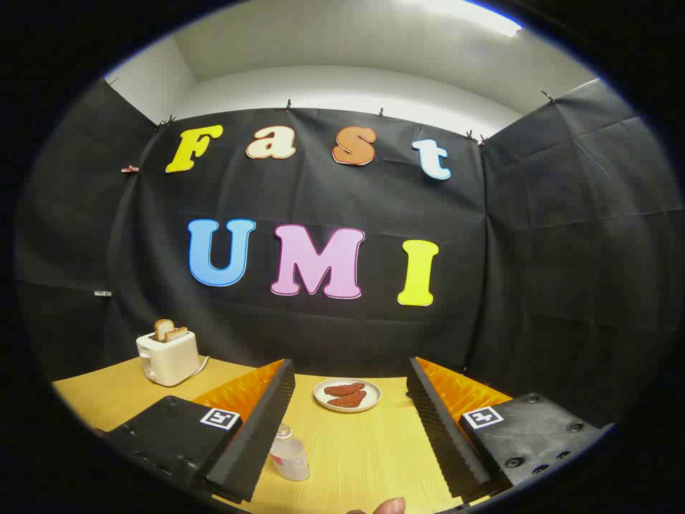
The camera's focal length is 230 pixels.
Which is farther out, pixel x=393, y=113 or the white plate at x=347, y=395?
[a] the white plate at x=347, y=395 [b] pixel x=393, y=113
b
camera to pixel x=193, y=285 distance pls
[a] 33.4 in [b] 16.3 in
a
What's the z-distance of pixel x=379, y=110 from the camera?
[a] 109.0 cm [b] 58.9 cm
a
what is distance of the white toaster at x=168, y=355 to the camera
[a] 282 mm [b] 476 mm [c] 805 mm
b
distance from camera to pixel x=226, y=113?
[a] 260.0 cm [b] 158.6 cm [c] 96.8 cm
c
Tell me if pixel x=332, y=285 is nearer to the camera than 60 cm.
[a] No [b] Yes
a
